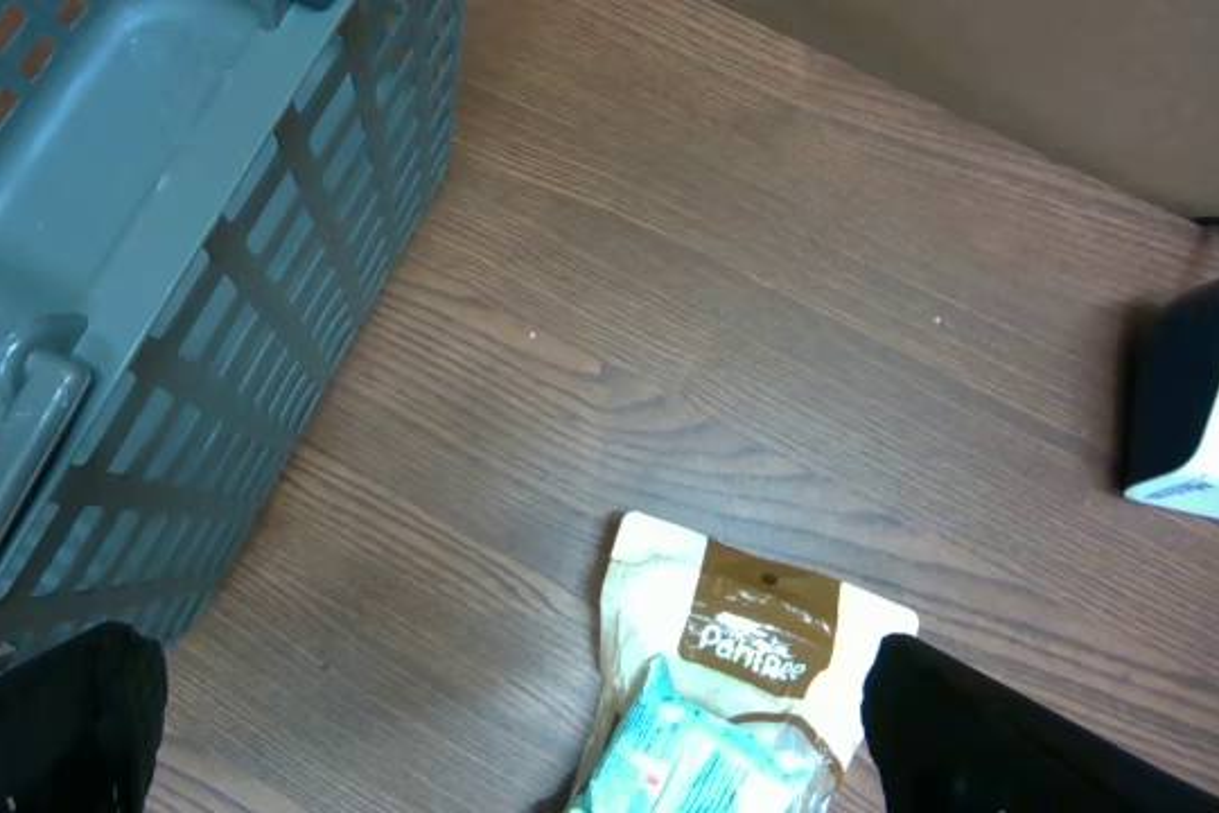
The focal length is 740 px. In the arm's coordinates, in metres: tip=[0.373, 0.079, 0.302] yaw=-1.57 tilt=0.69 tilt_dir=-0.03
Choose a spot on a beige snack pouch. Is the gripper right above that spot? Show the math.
Beige snack pouch: pixel (761, 631)
Where the gripper would land: (484, 601)
Offset right in the picture ≈ 0.135 m
Offset up in the picture ≈ -0.012 m
Picture right, in the arm's axes = (cos(yaw), sin(yaw)) = (cos(-1.57), sin(-1.57)) = (0.001, -1.000)
Picture up, in the arm's axes = (-sin(yaw), cos(yaw)) = (1.000, 0.001)
Move = offset right × picture right + offset up × picture up = 0.135 × (0.001, -1.000) + (-0.012) × (1.000, 0.001) = (-0.012, -0.135) m
Goal = tip + move = (0.373, 0.079) + (-0.012, -0.135) = (0.361, -0.056) m
Length of the move = √((-0.012)² + (-0.135)²) = 0.136 m
Lined up (within 0.02 m)? 0.136 ≥ 0.02, so no
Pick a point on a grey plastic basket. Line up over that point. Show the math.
Grey plastic basket: pixel (113, 184)
Where the gripper would land: (484, 601)
Offset right in the picture ≈ -0.223 m
Offset up in the picture ≈ 0.234 m
Picture right, in the arm's axes = (cos(yaw), sin(yaw)) = (cos(-1.57), sin(-1.57)) = (0.001, -1.000)
Picture up, in the arm's axes = (-sin(yaw), cos(yaw)) = (1.000, 0.001)
Move = offset right × picture right + offset up × picture up = -0.223 × (0.001, -1.000) + 0.234 × (1.000, 0.001) = (0.234, 0.223) m
Goal = tip + move = (0.373, 0.079) + (0.234, 0.223) = (0.607, 0.302) m
Length of the move = √(0.234² + 0.223²) = 0.323 m
Lined up to begin with (within 0.02 m)? 0.323 ≥ 0.02, so no
